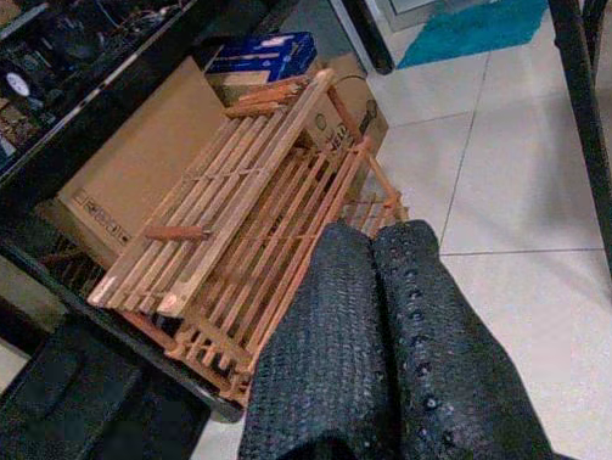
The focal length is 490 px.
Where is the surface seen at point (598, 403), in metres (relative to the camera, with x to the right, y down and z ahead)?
(0.460, 0.273, 0.767)

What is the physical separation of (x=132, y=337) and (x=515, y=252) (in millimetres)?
781

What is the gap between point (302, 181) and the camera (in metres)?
1.181

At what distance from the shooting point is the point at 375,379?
0.201ft

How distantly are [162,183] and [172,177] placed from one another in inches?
1.13

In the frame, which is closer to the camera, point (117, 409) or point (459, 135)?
point (117, 409)

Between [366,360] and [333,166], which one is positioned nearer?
[366,360]

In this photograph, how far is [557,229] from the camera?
0.988 m

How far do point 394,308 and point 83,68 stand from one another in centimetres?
117.9

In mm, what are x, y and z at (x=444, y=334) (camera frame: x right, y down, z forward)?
(18, 13, 64)

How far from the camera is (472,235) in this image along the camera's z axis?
109.4 centimetres

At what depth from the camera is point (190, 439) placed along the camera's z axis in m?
1.137

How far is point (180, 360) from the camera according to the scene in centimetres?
106.3

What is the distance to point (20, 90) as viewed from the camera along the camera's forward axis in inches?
36.83

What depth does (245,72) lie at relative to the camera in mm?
1258

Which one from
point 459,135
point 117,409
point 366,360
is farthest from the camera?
point 459,135

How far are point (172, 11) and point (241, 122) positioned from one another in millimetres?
287
